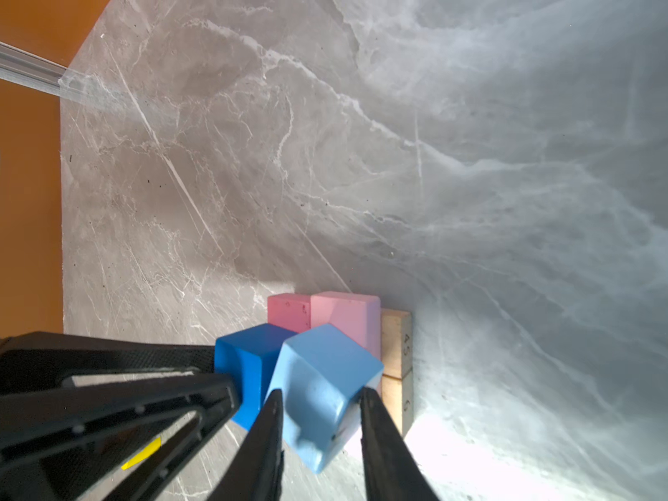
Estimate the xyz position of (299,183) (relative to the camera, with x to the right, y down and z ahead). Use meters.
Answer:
(-0.022, -0.040, 0.173)

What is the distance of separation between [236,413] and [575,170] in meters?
0.153

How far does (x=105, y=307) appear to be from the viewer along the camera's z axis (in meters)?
0.368

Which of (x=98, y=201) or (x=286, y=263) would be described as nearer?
(x=286, y=263)

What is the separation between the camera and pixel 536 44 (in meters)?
0.107

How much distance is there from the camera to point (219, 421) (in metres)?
0.107

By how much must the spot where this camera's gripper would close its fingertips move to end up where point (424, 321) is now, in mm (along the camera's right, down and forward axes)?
(47, -17, 37)

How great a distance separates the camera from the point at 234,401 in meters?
0.109

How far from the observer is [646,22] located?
0.092 metres

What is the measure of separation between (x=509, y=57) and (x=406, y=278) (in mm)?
94

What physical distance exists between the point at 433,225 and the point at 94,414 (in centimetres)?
13.6

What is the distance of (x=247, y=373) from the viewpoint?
0.112m

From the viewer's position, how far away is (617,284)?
0.318ft

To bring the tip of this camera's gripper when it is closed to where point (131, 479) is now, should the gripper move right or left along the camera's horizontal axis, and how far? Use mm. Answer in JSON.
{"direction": "left", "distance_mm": 68}

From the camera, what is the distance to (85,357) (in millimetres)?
107

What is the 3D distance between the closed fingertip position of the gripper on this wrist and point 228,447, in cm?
17.2

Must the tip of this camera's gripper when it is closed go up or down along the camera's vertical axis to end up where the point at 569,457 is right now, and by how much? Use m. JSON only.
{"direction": "down", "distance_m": 0.021}

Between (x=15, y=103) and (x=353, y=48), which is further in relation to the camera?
(x=15, y=103)

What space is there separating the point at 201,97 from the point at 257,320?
18.3 centimetres

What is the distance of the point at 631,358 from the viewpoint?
0.096 meters

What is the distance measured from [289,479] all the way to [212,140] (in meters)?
0.236

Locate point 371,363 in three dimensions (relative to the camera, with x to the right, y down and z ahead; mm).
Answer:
(14, 40, 108)

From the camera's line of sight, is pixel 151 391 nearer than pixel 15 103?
Yes

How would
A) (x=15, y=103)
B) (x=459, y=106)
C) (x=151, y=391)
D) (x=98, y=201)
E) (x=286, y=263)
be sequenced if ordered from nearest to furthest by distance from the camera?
(x=151, y=391) < (x=459, y=106) < (x=286, y=263) < (x=98, y=201) < (x=15, y=103)

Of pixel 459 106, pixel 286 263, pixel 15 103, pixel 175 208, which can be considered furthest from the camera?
pixel 15 103

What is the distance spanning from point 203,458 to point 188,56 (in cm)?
32.8

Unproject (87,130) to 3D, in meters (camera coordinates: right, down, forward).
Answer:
(-0.376, -0.172, 0.406)
